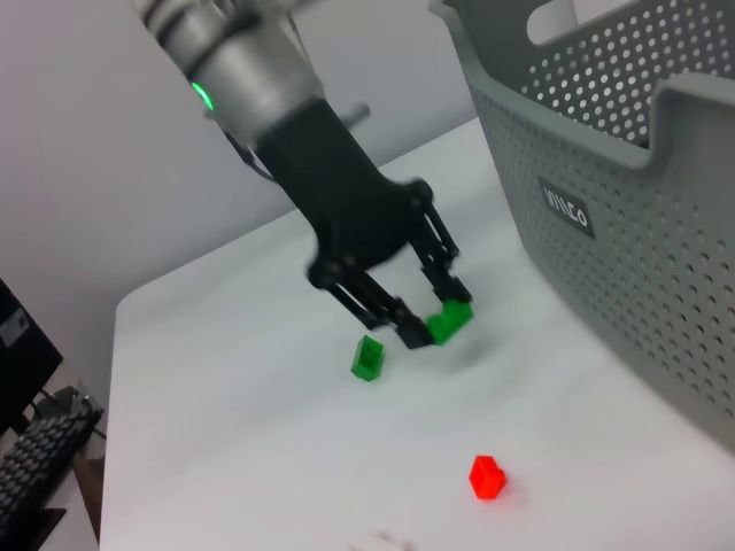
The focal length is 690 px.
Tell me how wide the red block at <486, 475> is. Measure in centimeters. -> 1.9
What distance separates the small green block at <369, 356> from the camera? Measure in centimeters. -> 49.4
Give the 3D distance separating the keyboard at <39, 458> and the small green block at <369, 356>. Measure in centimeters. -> 66.4
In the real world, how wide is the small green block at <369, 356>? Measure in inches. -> 0.8
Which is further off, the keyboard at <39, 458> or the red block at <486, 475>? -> keyboard
